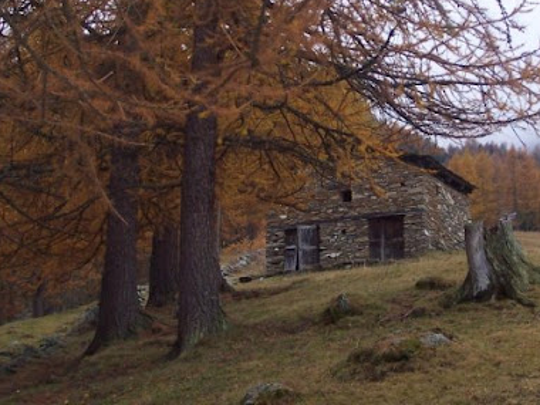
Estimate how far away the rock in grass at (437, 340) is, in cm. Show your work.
Opposite edges: (420, 339), (451, 340)
Physical span ≈ 29.4 cm
Apparent span = sqrt((451 - 420)^2 + (340 - 339)^2) = 31 px
Focal length ≈ 790 px
Depth = focal length * physical span / apparent span = 790 * 29.4 / 31 = 749.2 cm
